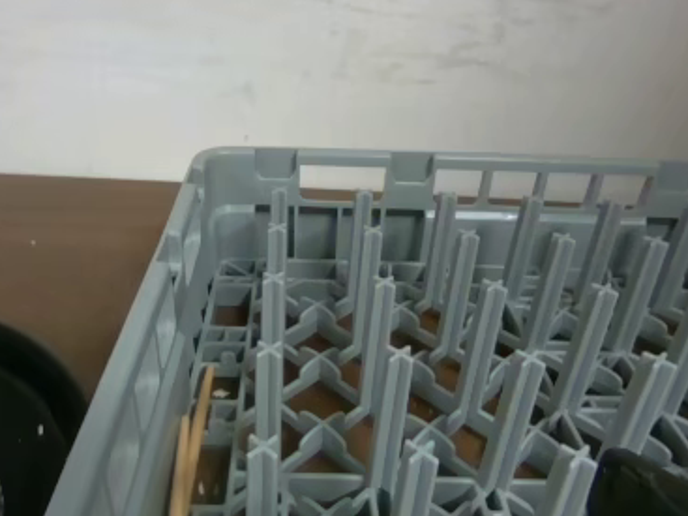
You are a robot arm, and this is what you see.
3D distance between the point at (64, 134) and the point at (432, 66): 36.8cm
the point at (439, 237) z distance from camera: 43.6cm
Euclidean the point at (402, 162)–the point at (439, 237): 6.0cm
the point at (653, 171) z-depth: 46.1cm
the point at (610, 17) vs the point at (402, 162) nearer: the point at (402, 162)
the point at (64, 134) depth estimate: 59.2cm
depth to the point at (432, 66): 57.3cm
